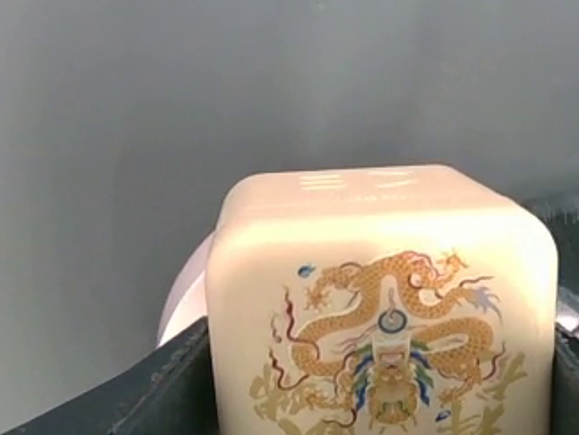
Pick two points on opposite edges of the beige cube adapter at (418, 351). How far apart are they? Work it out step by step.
True span ≈ 5.6 cm
Endpoints: (215, 362), (553, 345)
Span in pixels = √((553 - 215)² + (362 - 345)²) = 338 px
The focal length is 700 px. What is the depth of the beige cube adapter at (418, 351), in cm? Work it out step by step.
Distance = focal length · true span / span in pixels = 700 · 5.6 / 338 = 11.6 cm
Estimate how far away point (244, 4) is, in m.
0.222
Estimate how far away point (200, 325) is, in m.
0.138
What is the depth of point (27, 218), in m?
0.203
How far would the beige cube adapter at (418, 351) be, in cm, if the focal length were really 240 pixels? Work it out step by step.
Distance = focal length · true span / span in pixels = 240 · 5.6 / 338 = 4.0 cm
